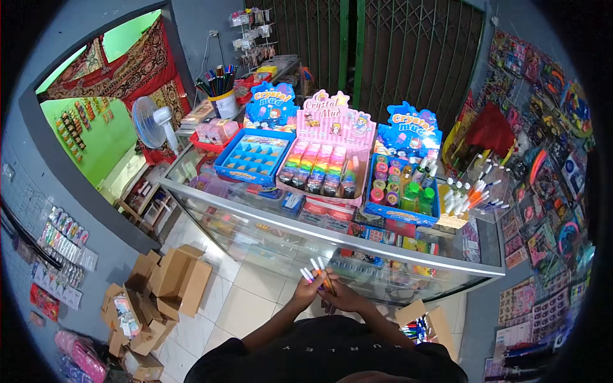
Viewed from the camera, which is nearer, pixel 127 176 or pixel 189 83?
pixel 127 176

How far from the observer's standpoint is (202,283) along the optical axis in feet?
3.867

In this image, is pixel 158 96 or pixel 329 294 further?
pixel 158 96

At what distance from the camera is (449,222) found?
19.81 inches

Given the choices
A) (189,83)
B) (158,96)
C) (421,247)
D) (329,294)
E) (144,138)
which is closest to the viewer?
(329,294)

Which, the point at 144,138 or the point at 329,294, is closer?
the point at 329,294

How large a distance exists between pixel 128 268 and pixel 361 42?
10.642ft

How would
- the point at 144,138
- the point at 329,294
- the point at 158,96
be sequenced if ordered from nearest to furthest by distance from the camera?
1. the point at 329,294
2. the point at 144,138
3. the point at 158,96

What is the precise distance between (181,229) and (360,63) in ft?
8.739

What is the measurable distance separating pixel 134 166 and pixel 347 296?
204.4 cm

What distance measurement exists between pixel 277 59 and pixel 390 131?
1.546 metres

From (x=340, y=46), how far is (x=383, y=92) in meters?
0.774

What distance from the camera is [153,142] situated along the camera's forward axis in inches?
43.62

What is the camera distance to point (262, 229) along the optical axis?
2.600 ft

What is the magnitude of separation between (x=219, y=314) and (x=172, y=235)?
3.117 ft

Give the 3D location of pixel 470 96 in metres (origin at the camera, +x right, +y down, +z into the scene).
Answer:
(1.914, -1.102, 1.356)

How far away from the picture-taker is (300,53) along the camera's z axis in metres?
1.968

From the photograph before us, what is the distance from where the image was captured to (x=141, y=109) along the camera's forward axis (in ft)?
3.000

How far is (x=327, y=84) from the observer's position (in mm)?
2205

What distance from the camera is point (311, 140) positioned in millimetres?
708

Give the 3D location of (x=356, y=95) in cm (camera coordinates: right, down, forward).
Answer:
(70.6, -123.7, 216.2)

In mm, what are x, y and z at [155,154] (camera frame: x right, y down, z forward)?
(-1363, -375, 1452)

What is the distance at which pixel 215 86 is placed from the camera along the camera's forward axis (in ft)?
2.866
